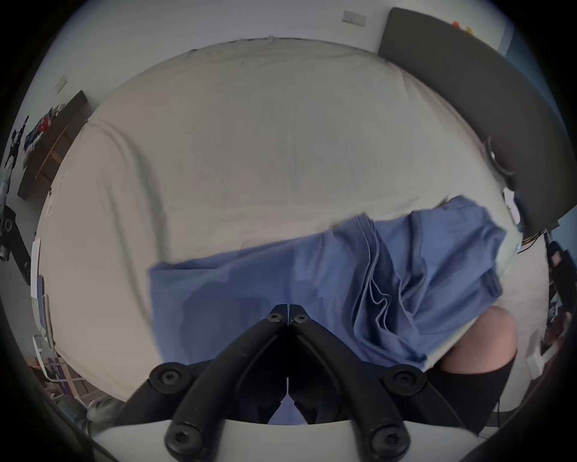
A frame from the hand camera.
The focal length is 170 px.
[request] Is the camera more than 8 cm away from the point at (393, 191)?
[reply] Yes
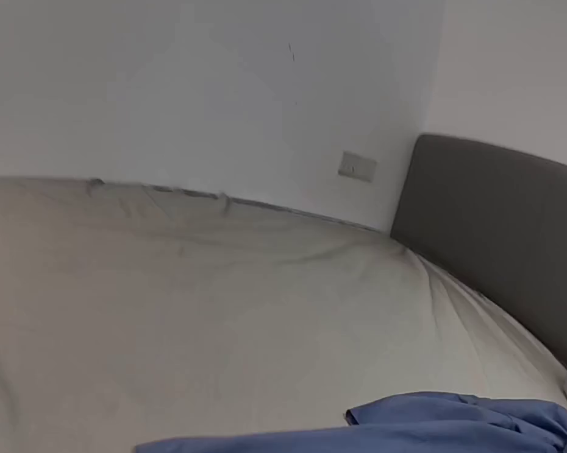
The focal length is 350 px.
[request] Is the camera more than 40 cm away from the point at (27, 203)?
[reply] Yes
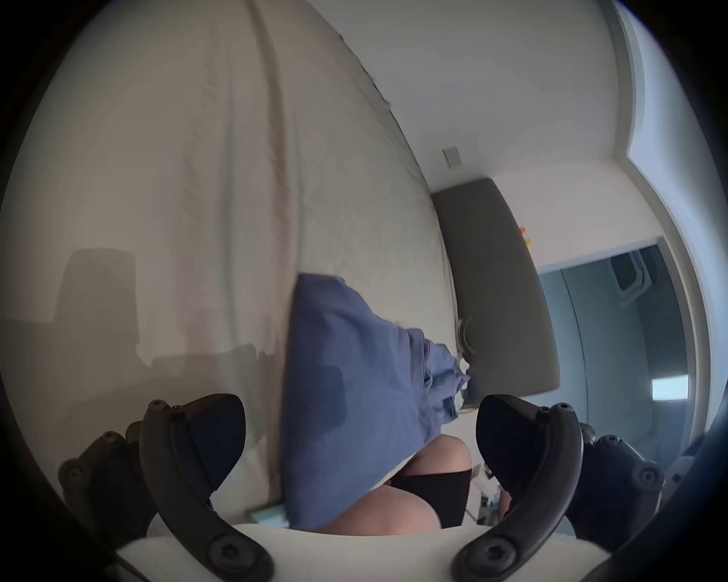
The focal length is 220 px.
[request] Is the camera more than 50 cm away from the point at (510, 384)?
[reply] Yes
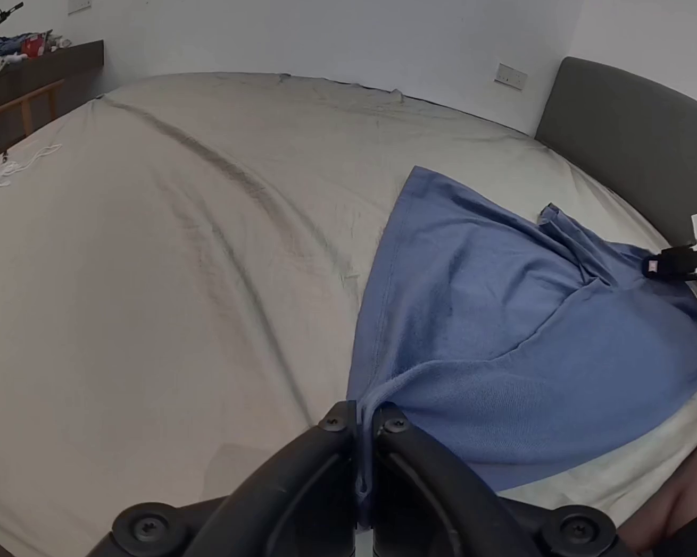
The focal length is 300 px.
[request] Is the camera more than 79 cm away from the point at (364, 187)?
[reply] No
